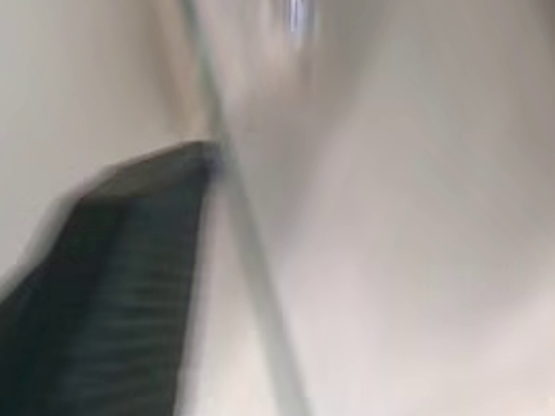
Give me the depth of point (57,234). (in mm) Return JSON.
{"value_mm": 78}

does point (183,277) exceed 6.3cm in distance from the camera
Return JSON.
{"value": true}

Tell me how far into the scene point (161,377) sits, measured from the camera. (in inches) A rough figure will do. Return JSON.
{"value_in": 3}

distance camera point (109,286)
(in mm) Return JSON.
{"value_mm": 73}

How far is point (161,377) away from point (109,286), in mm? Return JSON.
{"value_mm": 13}

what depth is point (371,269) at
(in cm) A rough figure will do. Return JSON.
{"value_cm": 19}

